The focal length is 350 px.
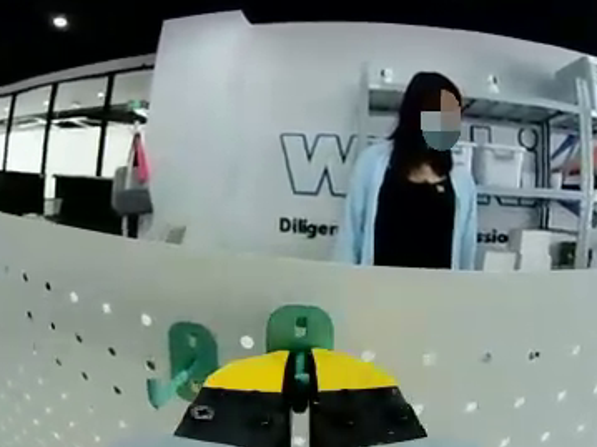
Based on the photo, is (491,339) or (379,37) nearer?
(491,339)

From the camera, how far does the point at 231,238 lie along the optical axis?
2626mm

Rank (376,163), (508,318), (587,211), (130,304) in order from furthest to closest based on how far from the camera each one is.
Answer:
(587,211), (376,163), (130,304), (508,318)

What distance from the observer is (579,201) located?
170.2cm

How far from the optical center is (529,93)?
7.312 ft

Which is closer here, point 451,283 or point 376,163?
point 451,283

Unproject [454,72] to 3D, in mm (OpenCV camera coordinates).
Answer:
(1205, -1135, 2323)

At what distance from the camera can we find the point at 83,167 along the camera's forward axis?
3472 mm

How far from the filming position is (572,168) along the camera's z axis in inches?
73.68

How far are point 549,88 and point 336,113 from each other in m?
1.83

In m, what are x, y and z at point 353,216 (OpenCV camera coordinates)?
(0.179, -0.020, 1.140)

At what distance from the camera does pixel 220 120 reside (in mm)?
2470

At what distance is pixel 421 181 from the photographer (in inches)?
42.81

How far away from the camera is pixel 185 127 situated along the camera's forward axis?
2498mm

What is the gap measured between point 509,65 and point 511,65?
16mm

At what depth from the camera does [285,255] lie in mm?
2619

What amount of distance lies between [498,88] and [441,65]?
678mm

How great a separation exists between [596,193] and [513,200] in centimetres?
72.5

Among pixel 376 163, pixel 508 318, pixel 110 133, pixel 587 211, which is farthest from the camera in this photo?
pixel 110 133

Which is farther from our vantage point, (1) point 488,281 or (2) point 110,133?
(2) point 110,133

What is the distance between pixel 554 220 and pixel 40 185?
4165mm

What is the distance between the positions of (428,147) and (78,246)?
3.621 ft

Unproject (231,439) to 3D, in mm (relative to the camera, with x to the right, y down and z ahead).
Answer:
(-14, 46, 63)
